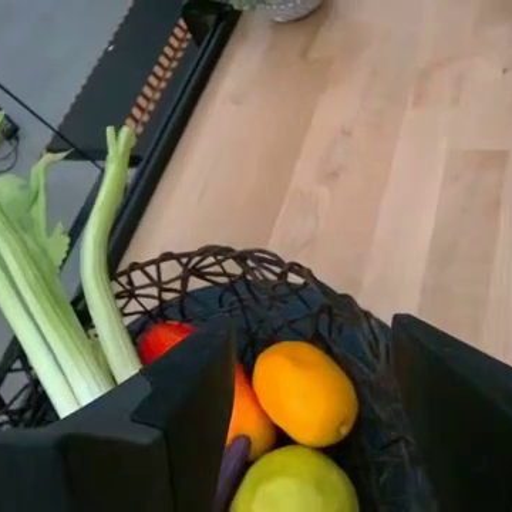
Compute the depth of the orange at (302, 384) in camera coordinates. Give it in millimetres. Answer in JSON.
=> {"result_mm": 282}
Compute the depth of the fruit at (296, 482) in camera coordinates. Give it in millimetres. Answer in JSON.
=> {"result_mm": 254}
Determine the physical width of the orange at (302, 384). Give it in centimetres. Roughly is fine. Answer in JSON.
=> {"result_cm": 7}
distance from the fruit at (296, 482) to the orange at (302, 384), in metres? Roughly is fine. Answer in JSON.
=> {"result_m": 0.06}
